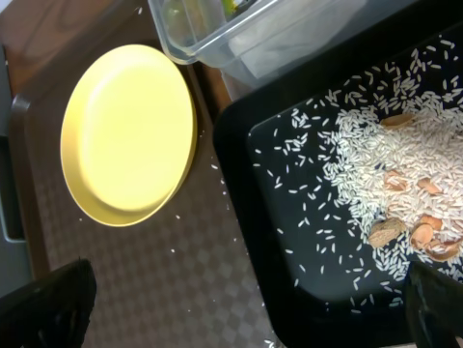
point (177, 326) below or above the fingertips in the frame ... Below.
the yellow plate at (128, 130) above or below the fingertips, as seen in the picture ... Above.
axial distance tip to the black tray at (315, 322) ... 9.8 cm.
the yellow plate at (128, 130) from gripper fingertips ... 27.9 cm.
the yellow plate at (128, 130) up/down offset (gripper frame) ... Down by 2.5 cm.
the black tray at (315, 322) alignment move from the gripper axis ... Right by 5.3 cm; down by 13.1 cm.
